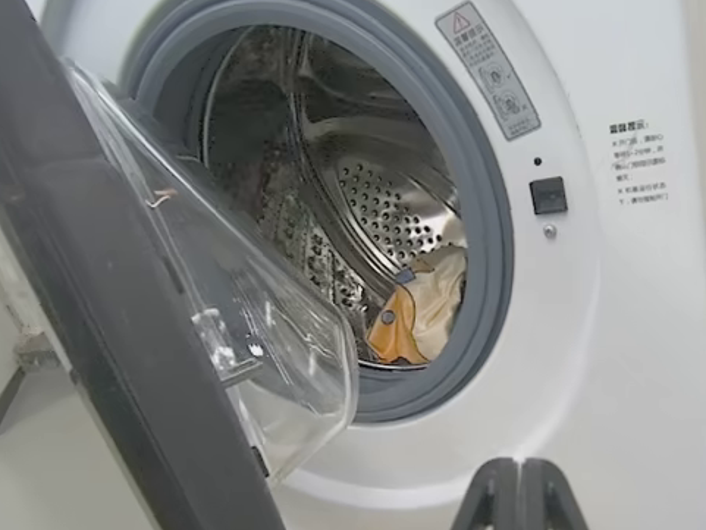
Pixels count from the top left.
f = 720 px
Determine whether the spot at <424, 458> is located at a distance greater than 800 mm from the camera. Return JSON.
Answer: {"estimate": false}
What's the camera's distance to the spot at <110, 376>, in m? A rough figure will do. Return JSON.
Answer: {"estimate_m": 0.24}
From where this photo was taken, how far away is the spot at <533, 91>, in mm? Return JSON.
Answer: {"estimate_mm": 409}
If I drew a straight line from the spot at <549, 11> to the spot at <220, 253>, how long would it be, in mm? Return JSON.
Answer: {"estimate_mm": 209}
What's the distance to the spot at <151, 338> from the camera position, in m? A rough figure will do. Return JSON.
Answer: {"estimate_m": 0.25}
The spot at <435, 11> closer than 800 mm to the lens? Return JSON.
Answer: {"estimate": true}
